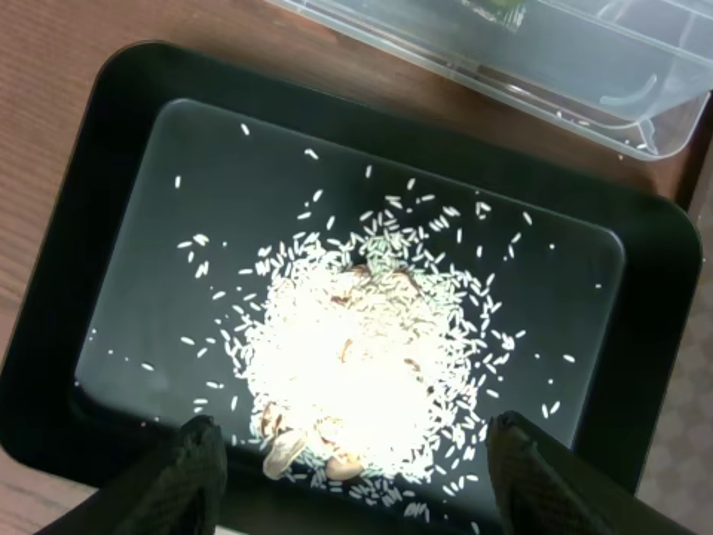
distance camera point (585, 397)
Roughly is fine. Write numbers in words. Two hundred forty-one millimetres
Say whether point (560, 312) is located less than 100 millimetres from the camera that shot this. No
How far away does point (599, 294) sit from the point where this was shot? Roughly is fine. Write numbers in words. Two hundred forty-three millimetres
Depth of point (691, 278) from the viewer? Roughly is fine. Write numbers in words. Two hundred seven millimetres
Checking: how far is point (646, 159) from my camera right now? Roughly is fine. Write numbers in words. Two hundred forty-two millimetres
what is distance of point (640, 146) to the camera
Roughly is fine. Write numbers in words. Two hundred forty-two millimetres
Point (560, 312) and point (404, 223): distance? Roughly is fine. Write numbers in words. Ninety millimetres
